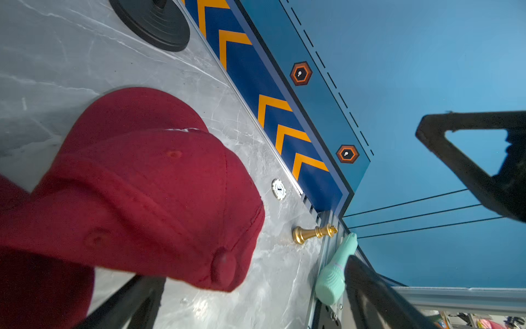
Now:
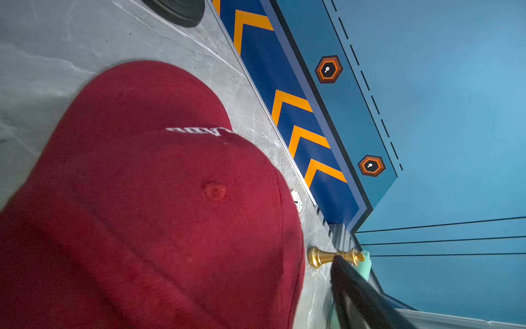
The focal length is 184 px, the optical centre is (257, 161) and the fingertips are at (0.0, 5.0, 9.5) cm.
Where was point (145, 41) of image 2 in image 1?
[143, 67]
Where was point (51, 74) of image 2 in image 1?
[80, 99]
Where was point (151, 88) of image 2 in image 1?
[139, 106]
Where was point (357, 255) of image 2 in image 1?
[331, 228]
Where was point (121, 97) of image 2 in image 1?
[117, 113]
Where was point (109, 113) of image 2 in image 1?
[108, 123]
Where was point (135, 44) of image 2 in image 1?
[135, 71]
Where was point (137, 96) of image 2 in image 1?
[129, 112]
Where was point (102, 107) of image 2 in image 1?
[103, 120]
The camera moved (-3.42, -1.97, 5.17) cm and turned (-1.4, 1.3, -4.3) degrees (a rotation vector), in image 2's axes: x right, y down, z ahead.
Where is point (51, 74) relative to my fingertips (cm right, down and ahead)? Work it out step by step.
Match in image 1: (80, 99)
Lens distortion: small
Without the rotation = (80, 99) rotated by (1.4, -1.3, 4.3) degrees = (76, 79)
Shift in x = 76 − 51 = 25 px
Pixels from centre = 76 − 257 = -181 px
Depth = (focal length × move right − pixels from centre × move ahead) / shift = (184 × (-3.42) − (-181) × 5.17) / 25 = (-629.28 − (-935.77)) / 25 = 306.49 / 25 = 12.3 cm
Right of the camera ≈ -13.8 cm
Down from the camera ≈ -5.4 cm
From the fingertips = (right, down, depth) − fingertips = (-13.8, -5.4, 12.3) − (0.0, 5.0, 9.5) = (-13.8, -10.4, 2.8) cm
Between the fingers? no
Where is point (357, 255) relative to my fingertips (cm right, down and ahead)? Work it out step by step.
Match in image 1: (331, 228)
Lens distortion: small
Without the rotation = (331, 228) rotated by (1.4, -1.3, 4.3) degrees = (321, 228)
Shift in x = 321 − 357 = -36 px
Pixels from centre = 321 − 257 = 64 px
Depth = (focal length × move right − pixels from centre × move ahead) / shift = (184 × (-3.42) − 64 × 5.17) / (-36) = (-629.28 − 330.88) / (-36) = -960.16 / (-36) = 26.7 cm
Right of the camera ≈ 14.6 cm
Down from the camera ≈ 12.7 cm
From the fingertips = (right, down, depth) − fingertips = (14.6, 12.7, 26.7) − (0.0, 5.0, 9.5) = (14.6, 7.7, 17.2) cm
Between the fingers? no
